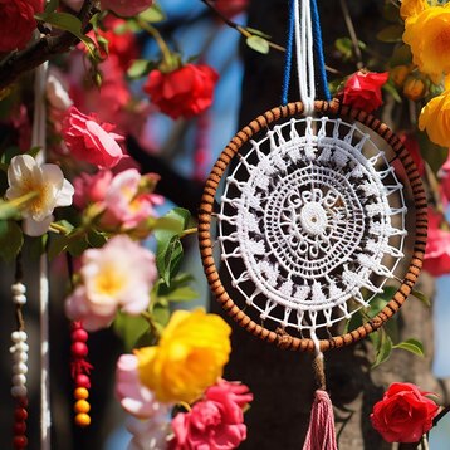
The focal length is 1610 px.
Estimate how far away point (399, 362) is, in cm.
134.4
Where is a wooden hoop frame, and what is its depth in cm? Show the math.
Pixel: (210, 201)
Endpoints: (283, 347), (338, 103)
Size in the image = √((338 − 283)² + (347 − 103)²) = 250 px
Physical size ≈ 17.6 cm
Distance = focal length × physical size ÷ size in the image = 1610 × 17.6 ÷ 250 = 113.3 cm
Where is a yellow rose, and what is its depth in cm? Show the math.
Pixel: (186, 356)
Endpoints: (153, 391), (220, 317)
Size in the image = √((220 − 153)² + (391 − 317)²) = 100 px
Physical size ≈ 6.3 cm
Distance = focal length × physical size ÷ size in the image = 1610 × 6.3 ÷ 100 = 101.4 cm
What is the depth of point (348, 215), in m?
1.162
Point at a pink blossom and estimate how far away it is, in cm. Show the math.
Pixel: (112, 283)
Endpoints: (77, 319), (143, 248)
Size in the image = √((143 − 77)² + (319 − 248)²) = 97 px
Physical size ≈ 6.2 cm
Distance = focal length × physical size ÷ size in the image = 1610 × 6.2 ÷ 97 = 102.9 cm
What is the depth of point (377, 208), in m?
1.167
